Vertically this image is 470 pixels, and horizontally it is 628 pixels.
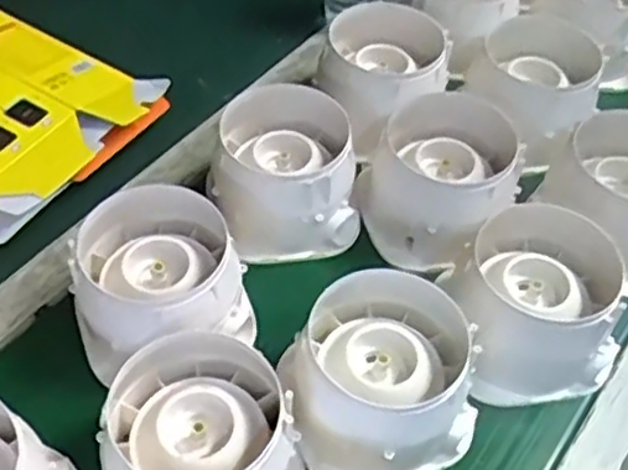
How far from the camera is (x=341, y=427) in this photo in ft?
1.778

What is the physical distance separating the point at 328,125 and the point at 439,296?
211 mm

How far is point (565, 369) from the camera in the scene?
2.019 ft

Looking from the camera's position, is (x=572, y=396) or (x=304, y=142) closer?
(x=572, y=396)

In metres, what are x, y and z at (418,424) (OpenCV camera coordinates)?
(0.069, 0.127, 0.539)

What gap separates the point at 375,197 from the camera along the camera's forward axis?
0.717 meters

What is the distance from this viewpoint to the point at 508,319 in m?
0.585

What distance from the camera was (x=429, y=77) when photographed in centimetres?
74.7

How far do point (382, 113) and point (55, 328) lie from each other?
353mm

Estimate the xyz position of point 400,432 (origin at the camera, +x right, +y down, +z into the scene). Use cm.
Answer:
(5.8, 13.1, 53.8)

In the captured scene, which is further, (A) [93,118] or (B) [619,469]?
(A) [93,118]

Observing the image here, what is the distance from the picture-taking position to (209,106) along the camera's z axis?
0.809m

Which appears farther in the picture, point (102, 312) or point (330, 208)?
point (330, 208)

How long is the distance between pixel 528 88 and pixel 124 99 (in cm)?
37.2

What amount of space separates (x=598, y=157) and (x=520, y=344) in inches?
8.99

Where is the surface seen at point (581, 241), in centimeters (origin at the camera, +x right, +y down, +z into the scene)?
(21.1, 0.5, 64.0)

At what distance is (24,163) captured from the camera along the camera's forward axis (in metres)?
0.680

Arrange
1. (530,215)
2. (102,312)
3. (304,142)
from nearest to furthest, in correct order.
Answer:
(102,312) → (530,215) → (304,142)

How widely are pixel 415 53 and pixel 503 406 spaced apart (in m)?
0.374

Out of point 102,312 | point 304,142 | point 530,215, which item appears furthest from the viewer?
point 304,142

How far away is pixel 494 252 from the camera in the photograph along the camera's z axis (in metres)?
0.687

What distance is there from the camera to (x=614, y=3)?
2.748ft

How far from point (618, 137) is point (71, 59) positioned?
52.3cm
